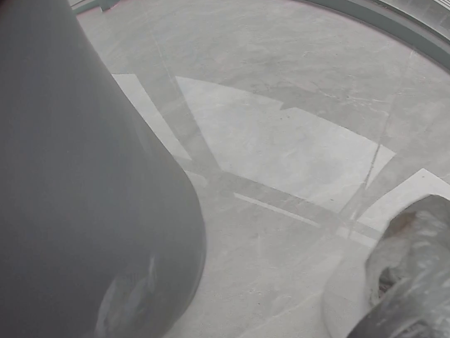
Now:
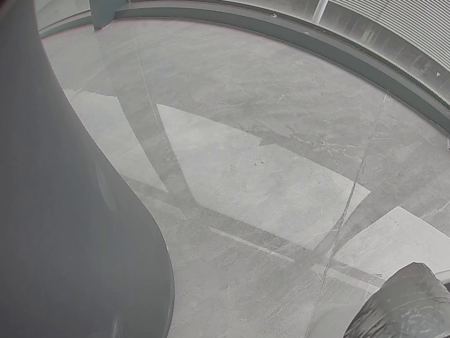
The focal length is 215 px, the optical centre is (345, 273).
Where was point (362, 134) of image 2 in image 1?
[389, 88]
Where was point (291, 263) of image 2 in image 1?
[319, 213]
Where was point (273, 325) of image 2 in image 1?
[302, 273]
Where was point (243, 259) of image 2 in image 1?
[272, 209]
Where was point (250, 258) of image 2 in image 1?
[279, 208]
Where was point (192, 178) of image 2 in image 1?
[220, 135]
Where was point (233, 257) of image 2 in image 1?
[263, 207]
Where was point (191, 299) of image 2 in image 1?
[222, 248]
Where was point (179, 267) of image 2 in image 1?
[210, 219]
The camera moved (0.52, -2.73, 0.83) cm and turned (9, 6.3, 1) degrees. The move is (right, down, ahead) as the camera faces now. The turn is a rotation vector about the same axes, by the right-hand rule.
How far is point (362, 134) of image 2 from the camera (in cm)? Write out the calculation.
Match in image 1: (389, 88)
Lens distortion: too large to triangulate
Depth ≈ 47.7 cm
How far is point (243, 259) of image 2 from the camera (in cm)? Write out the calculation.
Match in image 1: (272, 209)
Lens distortion: too large to triangulate
Depth ≈ 32.4 cm
